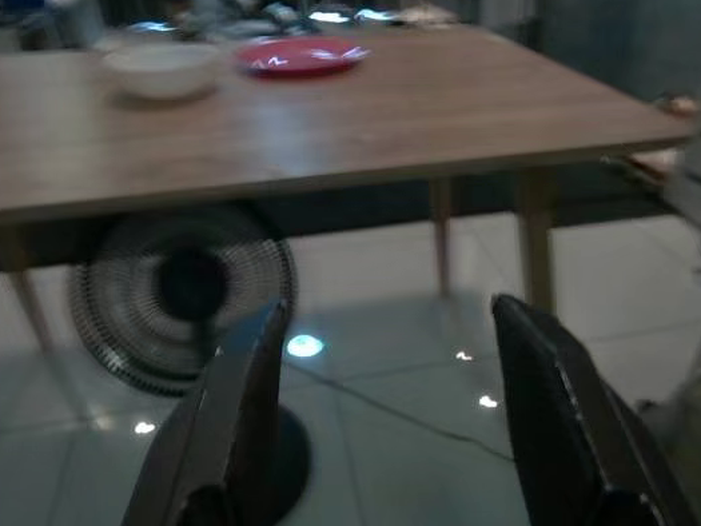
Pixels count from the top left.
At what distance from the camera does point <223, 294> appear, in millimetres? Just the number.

844

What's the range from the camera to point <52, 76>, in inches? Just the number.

34.8

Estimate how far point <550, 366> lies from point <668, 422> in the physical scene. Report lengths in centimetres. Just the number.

83.0

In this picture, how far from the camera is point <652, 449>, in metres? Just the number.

0.070

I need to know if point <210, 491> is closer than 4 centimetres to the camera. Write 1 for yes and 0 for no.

0

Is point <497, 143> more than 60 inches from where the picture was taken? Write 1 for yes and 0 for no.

0

